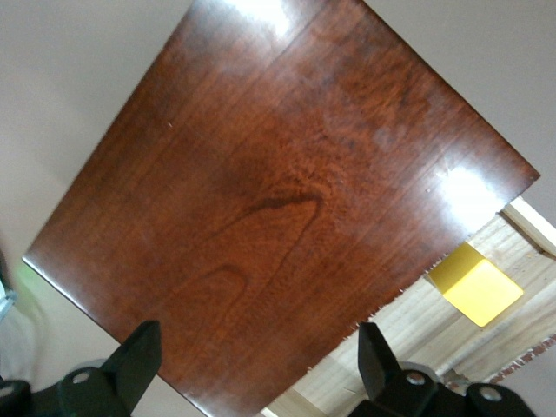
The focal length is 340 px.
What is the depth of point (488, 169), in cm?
23.2
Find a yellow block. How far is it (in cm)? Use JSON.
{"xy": [478, 288], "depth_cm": 29.3}
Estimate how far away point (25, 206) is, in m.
0.54
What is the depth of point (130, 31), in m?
0.45
